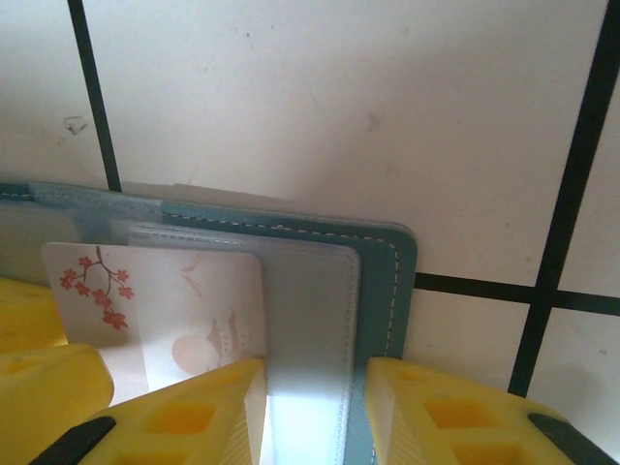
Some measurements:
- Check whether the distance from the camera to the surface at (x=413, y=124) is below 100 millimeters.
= Yes
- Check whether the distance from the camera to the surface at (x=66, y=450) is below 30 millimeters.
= No
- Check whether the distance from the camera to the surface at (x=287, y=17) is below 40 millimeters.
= No
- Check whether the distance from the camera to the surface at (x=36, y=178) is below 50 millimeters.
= No
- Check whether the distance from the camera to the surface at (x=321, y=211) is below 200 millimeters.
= Yes
